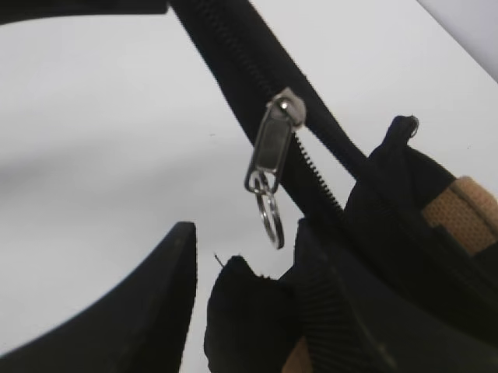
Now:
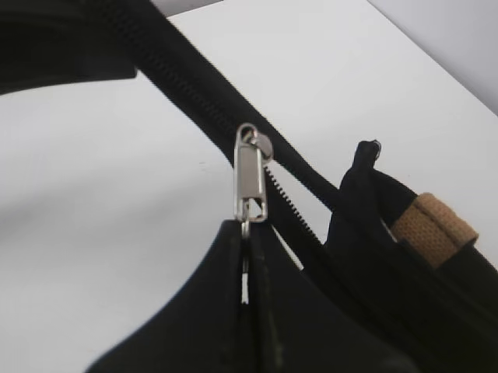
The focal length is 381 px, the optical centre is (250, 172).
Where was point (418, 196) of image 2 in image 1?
[456, 179]
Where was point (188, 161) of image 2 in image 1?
[198, 131]
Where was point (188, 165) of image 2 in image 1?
[198, 135]
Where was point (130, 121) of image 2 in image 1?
[140, 85]
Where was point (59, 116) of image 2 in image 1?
[66, 74]
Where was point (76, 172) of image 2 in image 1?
[81, 134]
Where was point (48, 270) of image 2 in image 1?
[46, 231]
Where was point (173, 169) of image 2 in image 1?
[181, 138]
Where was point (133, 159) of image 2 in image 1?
[141, 125]
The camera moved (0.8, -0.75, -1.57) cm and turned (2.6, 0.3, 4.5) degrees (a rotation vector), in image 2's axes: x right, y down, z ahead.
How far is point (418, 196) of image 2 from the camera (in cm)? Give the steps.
In image 1: (456, 179)
Lens distortion: small
Without the rotation = (456, 179) rotated by (-2.6, -0.3, -4.5) degrees = (454, 180)
Shift in x = 454 - 418 = 36 px
Pixels from centre = 454 - 250 = 204 px
Depth = (focal length * move right - pixels from centre * move ahead) / shift = (381 * 0.8 - 204 * (-1.57)) / 36 = (304.8 - (-320.28)) / 36 = 625.08 / 36 = 17.4 cm
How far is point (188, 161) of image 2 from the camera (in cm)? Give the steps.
In image 1: (198, 131)
Lens distortion: small
Without the rotation = (198, 131) rotated by (-2.6, -0.3, -4.5) degrees = (194, 153)
Shift in y = 153 - 161 = -8 px, too small to triangulate
Depth by eye ~ 39.1 cm
